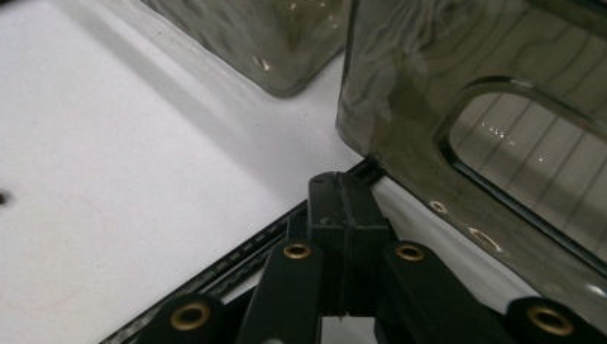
What's the depth to pixel <451, 334>? Tell me briefly.
Roughly 48mm from the viewpoint.

Which sits further from the lens, pixel <442, 60> or pixel <36, 41>? Tell me briefly.
Pixel <36, 41>.

Tell me how far into the scene pixel <544, 140> sits, measured from the camera. Tell me briefly.
Looks like 101mm.

Any idea how far pixel <391, 116> is from pixel <489, 337>? Tell me briefly.
Looks like 58mm.

Tell me: pixel <368, 134> or pixel <489, 337>, which is nearer the camera? Tell me briefly.
Should be pixel <489, 337>.

